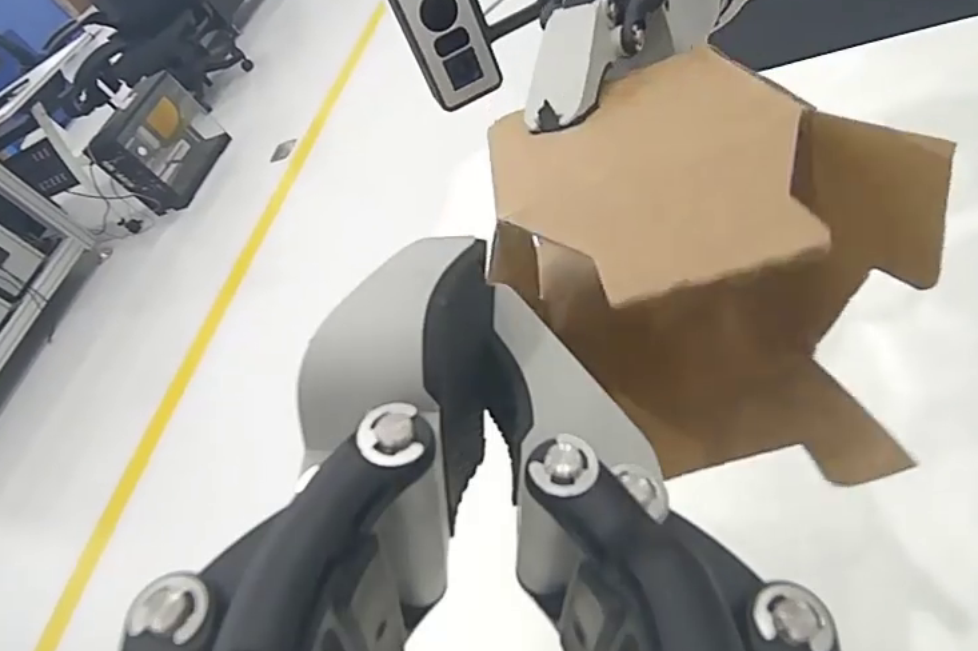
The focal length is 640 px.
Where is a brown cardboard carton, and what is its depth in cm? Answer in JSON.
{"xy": [693, 238], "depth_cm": 13.5}
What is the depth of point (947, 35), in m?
0.53
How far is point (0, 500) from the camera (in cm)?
217.0
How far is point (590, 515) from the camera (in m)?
0.08
